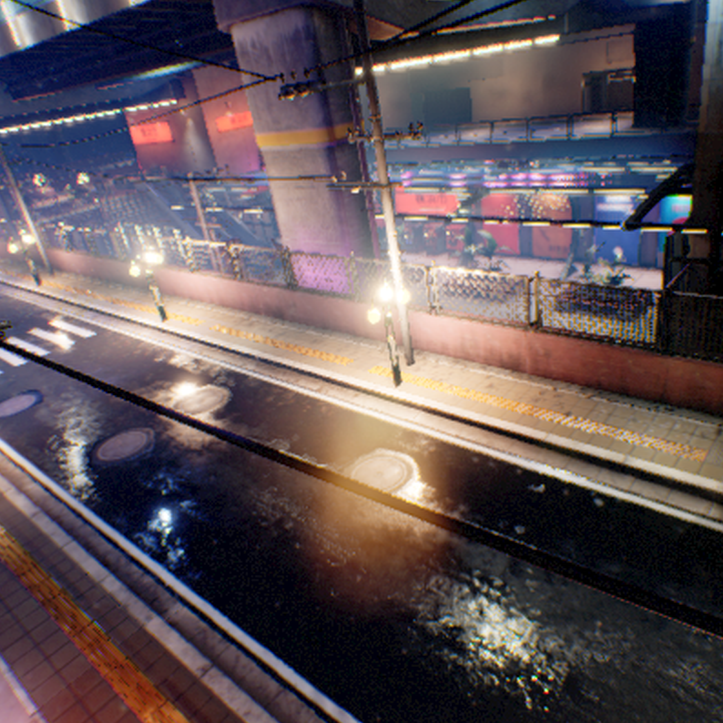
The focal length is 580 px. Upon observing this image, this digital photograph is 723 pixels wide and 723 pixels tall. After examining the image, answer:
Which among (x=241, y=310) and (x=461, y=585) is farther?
(x=241, y=310)

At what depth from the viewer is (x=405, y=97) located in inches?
2455

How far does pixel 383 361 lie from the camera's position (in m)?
14.2

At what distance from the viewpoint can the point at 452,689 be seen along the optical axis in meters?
6.76

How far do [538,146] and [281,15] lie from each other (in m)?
23.0

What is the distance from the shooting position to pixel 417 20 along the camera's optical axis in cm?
1625

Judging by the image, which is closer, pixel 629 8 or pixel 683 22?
pixel 629 8

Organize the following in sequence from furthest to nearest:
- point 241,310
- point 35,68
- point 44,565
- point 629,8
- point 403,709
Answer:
point 35,68 → point 629,8 → point 241,310 → point 44,565 → point 403,709

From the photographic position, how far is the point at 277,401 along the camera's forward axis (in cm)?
1369

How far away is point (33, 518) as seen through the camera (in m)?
10.8

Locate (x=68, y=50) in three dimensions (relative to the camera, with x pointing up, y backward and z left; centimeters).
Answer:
(1504, -2869, 1411)

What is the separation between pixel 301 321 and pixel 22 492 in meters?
8.20

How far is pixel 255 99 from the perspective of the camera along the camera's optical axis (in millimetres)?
16641

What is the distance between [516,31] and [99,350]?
1932 cm

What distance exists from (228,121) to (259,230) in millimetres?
9181

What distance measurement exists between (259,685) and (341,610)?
4.55 feet

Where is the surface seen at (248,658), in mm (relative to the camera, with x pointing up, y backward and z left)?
(-3854, -7610, 1453)

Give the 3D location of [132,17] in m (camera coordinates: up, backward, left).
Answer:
(12.89, -22.16, 8.56)

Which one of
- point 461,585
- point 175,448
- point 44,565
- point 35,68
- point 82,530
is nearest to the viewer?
point 461,585

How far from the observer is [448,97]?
6108cm

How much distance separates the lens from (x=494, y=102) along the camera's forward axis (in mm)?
55949

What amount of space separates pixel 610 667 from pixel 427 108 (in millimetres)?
64883

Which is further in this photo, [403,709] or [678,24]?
[678,24]
